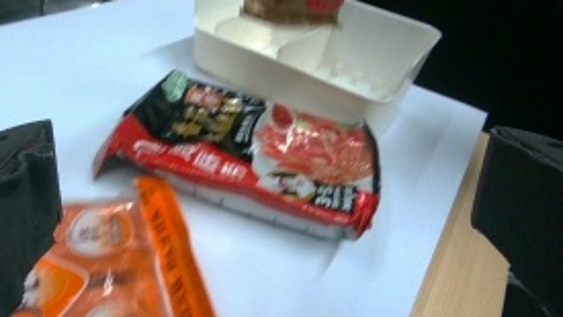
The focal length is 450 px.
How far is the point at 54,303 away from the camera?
207 mm

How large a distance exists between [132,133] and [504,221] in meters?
0.282

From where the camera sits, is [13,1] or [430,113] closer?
[430,113]

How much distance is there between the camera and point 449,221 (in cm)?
38.6

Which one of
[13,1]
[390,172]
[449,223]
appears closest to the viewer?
[449,223]

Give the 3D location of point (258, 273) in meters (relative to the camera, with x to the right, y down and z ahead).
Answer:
(-0.015, 0.072, 0.287)

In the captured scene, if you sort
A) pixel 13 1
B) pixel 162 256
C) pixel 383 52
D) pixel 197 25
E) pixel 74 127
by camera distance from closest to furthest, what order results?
pixel 162 256
pixel 74 127
pixel 197 25
pixel 383 52
pixel 13 1

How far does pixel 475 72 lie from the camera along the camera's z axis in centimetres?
82.8

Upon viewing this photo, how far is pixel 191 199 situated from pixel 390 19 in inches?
12.10

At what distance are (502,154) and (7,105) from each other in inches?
15.25

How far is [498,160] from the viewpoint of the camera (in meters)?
0.090

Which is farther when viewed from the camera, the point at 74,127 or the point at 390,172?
the point at 390,172

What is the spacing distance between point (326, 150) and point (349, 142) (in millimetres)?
22

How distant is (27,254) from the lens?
0.238 feet

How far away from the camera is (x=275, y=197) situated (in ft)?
0.983

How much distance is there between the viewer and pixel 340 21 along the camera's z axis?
51.4 centimetres

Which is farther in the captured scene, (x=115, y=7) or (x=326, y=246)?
(x=115, y=7)

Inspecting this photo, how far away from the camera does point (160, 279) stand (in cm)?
24.7

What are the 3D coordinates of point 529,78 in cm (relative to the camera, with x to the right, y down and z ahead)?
(40.0, -13.2, 76.9)

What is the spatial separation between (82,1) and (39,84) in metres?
2.087

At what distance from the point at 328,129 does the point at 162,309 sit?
0.210m

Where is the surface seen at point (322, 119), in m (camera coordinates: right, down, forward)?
(0.035, -0.035, 0.403)

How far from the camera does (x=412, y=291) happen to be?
30.9 centimetres
